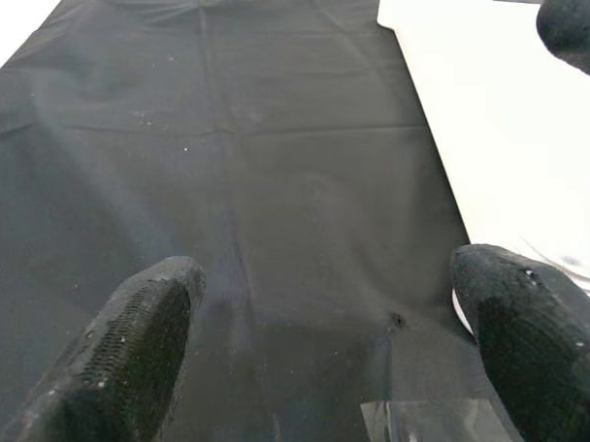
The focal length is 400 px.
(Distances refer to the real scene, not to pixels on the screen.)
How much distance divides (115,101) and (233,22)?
21.2cm

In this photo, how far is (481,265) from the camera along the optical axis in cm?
8.6

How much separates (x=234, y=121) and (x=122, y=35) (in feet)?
0.688

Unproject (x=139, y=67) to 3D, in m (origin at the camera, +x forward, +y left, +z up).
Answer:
(0.375, 0.147, 0.145)

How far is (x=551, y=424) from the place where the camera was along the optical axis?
64mm

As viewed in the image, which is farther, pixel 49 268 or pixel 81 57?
pixel 81 57

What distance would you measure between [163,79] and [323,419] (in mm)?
316

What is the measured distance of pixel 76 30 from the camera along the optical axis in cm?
42.6

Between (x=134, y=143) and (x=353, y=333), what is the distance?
0.204 metres

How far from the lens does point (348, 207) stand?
0.840 feet

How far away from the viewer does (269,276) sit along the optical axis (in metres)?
0.214

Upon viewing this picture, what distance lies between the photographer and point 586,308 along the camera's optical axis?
0.064m

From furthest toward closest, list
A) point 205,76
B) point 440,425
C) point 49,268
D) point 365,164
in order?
point 205,76, point 365,164, point 49,268, point 440,425

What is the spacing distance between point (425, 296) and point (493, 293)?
0.135 m

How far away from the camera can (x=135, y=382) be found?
6.5cm

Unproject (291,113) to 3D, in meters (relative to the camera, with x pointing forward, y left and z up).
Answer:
(0.336, 0.003, 0.091)

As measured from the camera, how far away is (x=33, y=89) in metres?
0.327

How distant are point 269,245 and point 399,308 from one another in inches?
3.14

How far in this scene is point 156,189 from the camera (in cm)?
25.3

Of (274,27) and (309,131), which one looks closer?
(309,131)

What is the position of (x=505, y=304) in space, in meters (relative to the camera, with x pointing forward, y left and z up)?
(0.076, -0.041, -0.016)

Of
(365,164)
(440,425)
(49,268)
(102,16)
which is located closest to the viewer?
(440,425)

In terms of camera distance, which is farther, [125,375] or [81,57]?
[81,57]
